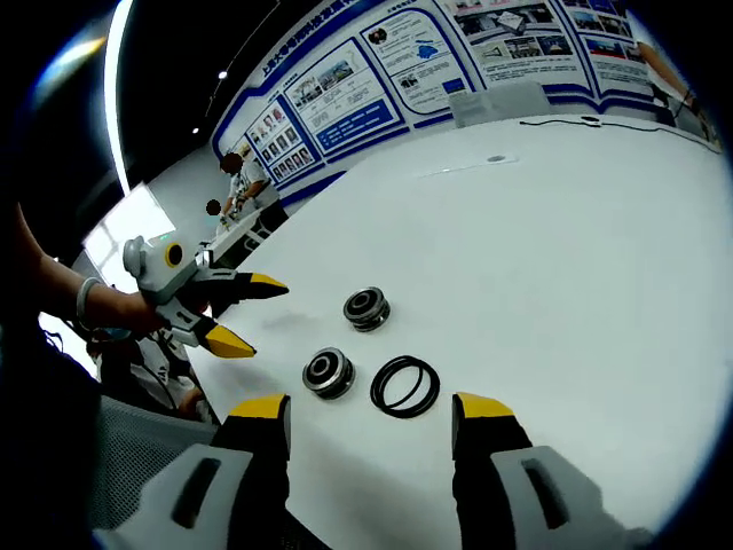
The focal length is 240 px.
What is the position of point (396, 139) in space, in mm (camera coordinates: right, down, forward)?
(256, -1433, 2107)

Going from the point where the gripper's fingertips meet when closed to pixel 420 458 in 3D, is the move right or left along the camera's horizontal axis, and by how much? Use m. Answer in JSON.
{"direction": "right", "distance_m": 0.026}

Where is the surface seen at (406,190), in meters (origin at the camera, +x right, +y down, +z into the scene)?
(0.071, -0.189, 0.469)

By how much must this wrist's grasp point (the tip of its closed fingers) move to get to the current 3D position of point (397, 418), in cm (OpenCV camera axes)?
(1.4, 2.9, 1.8)

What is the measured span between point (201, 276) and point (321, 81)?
8.743 feet

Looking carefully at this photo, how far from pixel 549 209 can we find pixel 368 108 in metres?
2.386

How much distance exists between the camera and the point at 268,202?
2270 mm

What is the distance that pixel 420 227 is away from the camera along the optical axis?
1.064ft

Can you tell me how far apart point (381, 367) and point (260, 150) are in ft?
12.603

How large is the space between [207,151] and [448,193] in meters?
5.001

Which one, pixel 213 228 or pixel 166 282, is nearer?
pixel 166 282

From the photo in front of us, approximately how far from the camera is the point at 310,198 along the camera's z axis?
329.5 cm

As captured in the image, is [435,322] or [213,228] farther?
[213,228]

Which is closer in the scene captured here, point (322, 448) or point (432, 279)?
point (322, 448)

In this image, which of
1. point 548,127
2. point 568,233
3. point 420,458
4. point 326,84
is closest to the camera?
point 420,458

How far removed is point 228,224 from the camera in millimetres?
2260

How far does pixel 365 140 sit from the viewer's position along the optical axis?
2.255 metres

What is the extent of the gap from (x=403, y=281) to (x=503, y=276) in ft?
0.337

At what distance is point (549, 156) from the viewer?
323mm

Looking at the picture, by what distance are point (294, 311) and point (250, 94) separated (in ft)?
11.735

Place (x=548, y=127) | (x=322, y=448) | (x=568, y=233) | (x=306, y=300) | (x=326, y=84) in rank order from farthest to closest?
(x=326, y=84), (x=548, y=127), (x=306, y=300), (x=568, y=233), (x=322, y=448)

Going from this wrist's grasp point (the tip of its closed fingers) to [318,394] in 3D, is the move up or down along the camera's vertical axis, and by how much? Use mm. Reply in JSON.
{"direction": "down", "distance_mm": 28}

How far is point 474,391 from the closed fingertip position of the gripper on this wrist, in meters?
0.063

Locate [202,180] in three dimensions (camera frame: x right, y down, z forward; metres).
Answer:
(-3.118, -1.895, 3.386)

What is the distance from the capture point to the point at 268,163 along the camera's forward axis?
10.189 feet

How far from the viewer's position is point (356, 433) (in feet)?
0.481

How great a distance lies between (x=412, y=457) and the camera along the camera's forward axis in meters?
0.118
